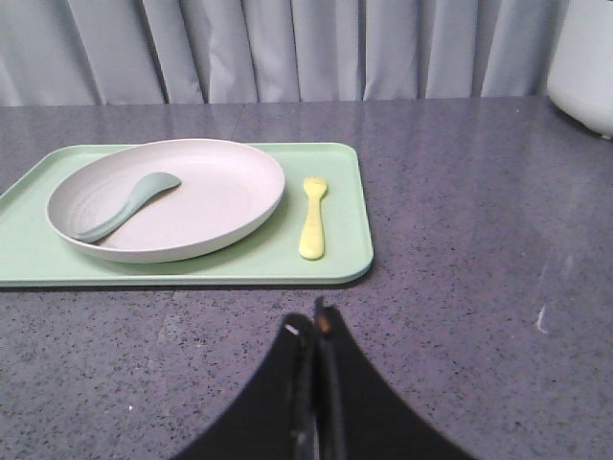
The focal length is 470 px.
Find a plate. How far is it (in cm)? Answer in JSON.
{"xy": [228, 192], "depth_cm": 50.8}
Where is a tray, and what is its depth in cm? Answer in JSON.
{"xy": [36, 258], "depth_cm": 42.2}
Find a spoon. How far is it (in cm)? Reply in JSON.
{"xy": [154, 182], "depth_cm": 50.0}
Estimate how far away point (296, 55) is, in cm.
74.4
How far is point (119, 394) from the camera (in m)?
0.300
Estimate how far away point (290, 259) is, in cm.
41.1
